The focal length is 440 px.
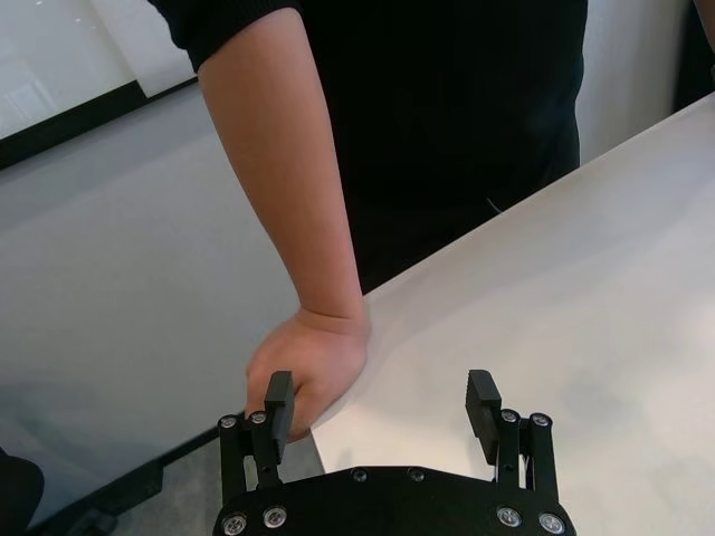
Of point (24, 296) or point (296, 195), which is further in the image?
point (24, 296)

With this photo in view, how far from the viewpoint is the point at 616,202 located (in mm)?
370

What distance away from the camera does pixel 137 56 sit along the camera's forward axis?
3.261 ft

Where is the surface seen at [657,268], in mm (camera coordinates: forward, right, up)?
(298, 209, 3)

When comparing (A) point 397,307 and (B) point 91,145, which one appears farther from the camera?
(B) point 91,145

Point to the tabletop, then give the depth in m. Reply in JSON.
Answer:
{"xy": [581, 279], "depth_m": 0.316}

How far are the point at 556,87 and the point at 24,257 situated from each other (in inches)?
47.77

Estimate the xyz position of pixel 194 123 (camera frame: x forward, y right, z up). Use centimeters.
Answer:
(108.9, -39.3, 37.3)

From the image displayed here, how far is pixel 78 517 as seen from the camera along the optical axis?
53.32 inches

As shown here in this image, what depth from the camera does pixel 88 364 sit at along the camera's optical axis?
4.080 ft

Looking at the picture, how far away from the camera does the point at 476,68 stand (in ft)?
1.315

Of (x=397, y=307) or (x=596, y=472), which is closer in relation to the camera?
(x=596, y=472)

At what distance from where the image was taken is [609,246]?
1.089ft

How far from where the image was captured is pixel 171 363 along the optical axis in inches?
52.41

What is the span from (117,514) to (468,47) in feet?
5.303

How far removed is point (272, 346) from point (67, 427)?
132.2cm

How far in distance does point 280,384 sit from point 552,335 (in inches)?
7.50

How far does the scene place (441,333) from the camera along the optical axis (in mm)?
328
